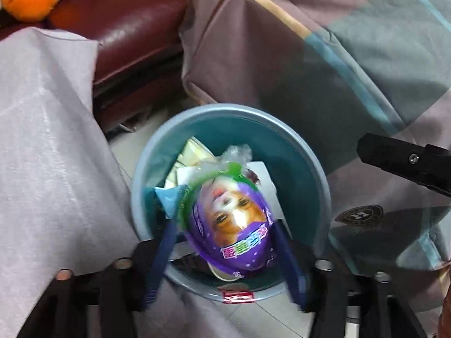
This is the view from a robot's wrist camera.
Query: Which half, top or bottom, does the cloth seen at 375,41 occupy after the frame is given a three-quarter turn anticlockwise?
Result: bottom
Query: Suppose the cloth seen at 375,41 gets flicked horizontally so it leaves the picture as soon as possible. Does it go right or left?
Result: right
